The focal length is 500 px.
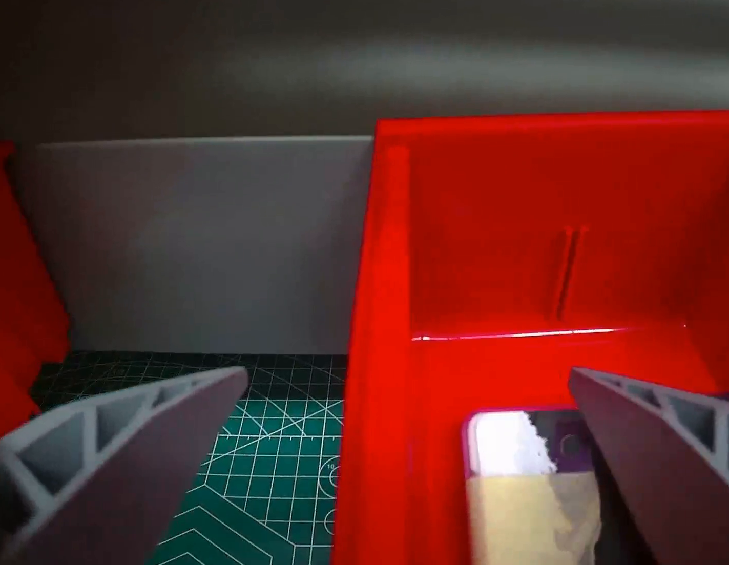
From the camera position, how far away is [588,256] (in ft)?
0.446

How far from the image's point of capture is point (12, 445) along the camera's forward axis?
68 mm

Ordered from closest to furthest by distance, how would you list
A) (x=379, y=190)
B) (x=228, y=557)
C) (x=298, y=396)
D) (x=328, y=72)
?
(x=379, y=190) → (x=228, y=557) → (x=328, y=72) → (x=298, y=396)

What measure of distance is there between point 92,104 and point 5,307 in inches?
3.22

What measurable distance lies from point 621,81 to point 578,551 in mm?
228

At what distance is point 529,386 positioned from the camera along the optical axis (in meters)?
0.144

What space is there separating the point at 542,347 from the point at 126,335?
137 mm

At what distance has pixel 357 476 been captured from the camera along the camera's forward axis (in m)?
0.062

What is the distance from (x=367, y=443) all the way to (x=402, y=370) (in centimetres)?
1.2

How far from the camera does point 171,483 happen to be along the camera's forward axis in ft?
0.288

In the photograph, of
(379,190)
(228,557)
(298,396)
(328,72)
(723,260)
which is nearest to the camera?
(379,190)

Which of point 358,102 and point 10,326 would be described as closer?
point 10,326

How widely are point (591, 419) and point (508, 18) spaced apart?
0.195 metres

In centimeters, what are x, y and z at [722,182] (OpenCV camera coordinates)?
(9.5, -2.6, 11.8)

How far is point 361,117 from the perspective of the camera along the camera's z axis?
252 mm

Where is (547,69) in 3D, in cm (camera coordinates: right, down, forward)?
(9.2, -10.6, 23.4)

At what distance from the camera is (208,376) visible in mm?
99

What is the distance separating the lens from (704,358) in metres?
0.141

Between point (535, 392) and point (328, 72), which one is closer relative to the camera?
point (535, 392)

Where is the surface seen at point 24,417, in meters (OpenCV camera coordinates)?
(-0.103, 0.042, 0.146)

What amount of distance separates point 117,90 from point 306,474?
0.175 m

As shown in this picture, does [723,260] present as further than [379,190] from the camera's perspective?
Yes

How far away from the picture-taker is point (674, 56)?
0.223 m
